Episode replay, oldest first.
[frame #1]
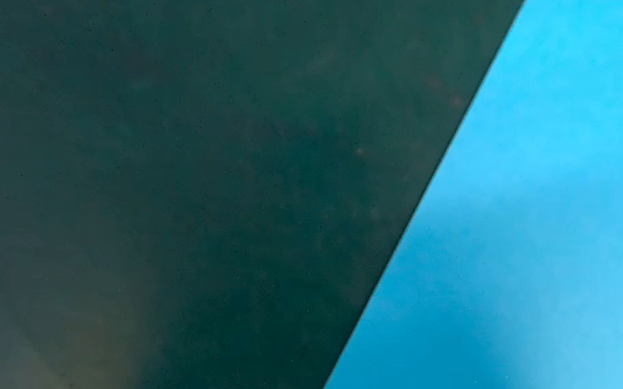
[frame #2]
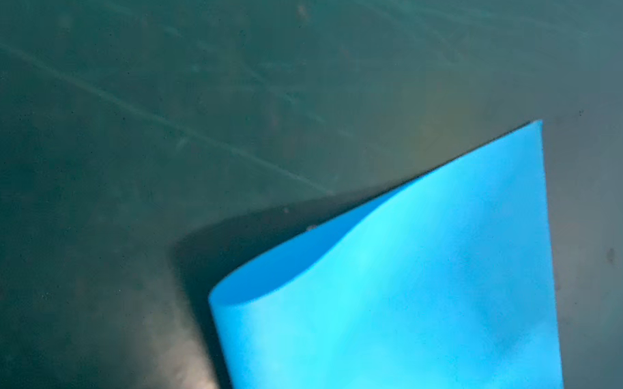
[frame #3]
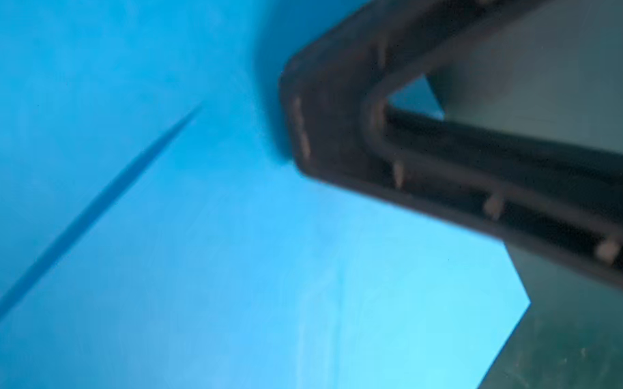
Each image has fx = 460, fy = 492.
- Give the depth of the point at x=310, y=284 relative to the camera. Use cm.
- Around 8.4 centimeters
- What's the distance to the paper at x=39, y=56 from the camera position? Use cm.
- Around 5.7 centimeters
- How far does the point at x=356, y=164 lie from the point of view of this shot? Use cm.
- Around 6.9 centimeters
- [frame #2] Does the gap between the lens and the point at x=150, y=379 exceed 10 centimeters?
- Nope
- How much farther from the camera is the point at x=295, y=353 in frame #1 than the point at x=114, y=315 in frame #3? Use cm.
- 2.1 centimeters
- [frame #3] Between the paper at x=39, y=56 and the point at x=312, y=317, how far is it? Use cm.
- Around 5.6 centimeters
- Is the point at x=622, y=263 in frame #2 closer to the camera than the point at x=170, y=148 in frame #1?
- Nope
